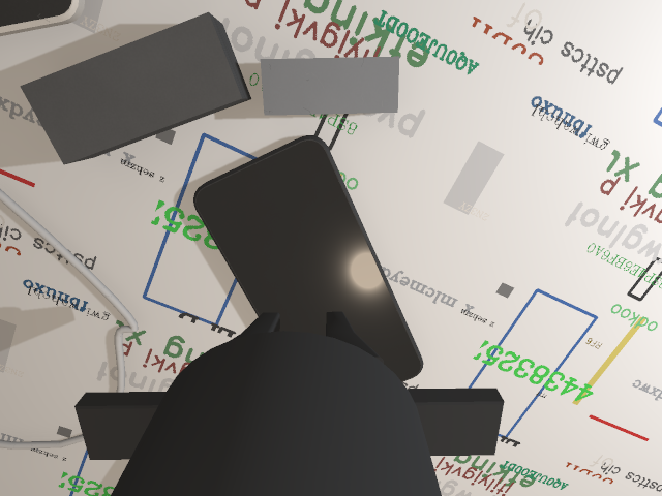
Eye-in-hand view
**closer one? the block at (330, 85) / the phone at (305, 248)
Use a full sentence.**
Comparing how far the block at (330, 85) and the phone at (305, 248) are from the camera, the nearer is the block.

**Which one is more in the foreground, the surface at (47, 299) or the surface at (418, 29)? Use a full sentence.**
Of the surface at (47, 299) and the surface at (418, 29), the one in front from the camera's view is the surface at (418, 29).

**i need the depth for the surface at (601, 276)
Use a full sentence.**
The surface at (601, 276) sits 23.9 cm from the camera.

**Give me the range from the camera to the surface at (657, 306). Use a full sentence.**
The distance between the lens and the surface at (657, 306) is 24.6 cm.

